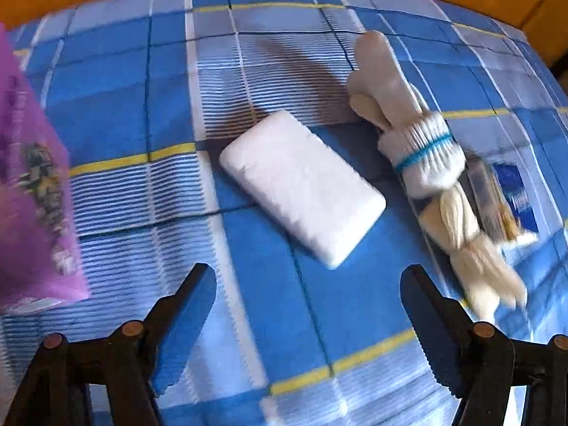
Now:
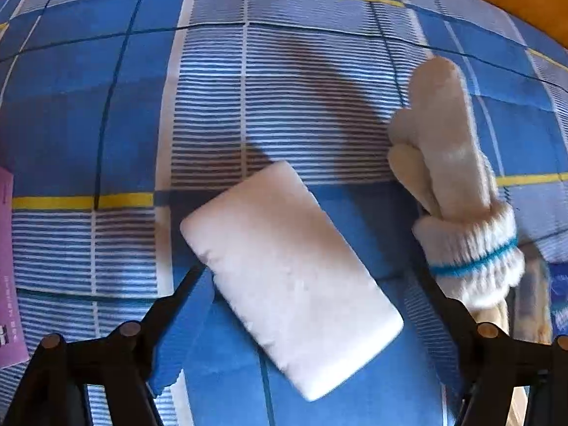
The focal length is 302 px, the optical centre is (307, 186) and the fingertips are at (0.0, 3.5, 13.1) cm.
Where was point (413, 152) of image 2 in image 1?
[367, 98]
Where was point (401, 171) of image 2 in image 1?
[360, 109]
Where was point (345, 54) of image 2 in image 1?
[309, 46]
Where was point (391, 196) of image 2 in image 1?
[359, 129]
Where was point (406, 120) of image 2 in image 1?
[357, 78]
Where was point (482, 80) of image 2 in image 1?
[414, 50]
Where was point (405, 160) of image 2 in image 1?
[362, 102]
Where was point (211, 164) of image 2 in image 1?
[232, 121]
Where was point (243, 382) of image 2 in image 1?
[278, 263]
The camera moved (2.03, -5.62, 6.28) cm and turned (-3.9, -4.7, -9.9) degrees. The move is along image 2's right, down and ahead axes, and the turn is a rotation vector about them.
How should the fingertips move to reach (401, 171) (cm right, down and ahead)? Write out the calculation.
Match in image 1: (360, 109)
Lens distortion: small
Corrected for the turn = (360, 109) rotated by (3.9, 4.7, 9.9) degrees = (402, 98)
Disparity in y = 98 - 171 = -73 px
Pixels from centre = 98 - 186 = -88 px
Depth = (focal length × move down - pixels from centre × move ahead) / disparity = (302 × (-5.62) - (-88) × 6.28) / (-73) = (-1697.24 - (-552.64)) / (-73) = -1144.6 / (-73) = 15.7 cm
Right of the camera ≈ 5.1 cm
Down from the camera ≈ -0.8 cm
Offset = (right, down, depth) - fingertips = (5.1, -0.8, 15.7) - (0.0, 3.5, 13.1) = (5.1, -4.3, 2.6) cm
Between the fingers? no
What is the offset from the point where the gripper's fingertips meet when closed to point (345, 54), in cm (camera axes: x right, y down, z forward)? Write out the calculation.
Match in image 1: (309, 46)
Lens distortion: too large to triangulate
Depth ≈ 18.0 cm
Right of the camera ≈ 2.4 cm
Down from the camera ≈ -8.5 cm
Offset = (right, down, depth) - fingertips = (2.4, -8.5, 18.0) - (0.0, 3.5, 13.1) = (2.4, -12.0, 4.9) cm
Between the fingers? no
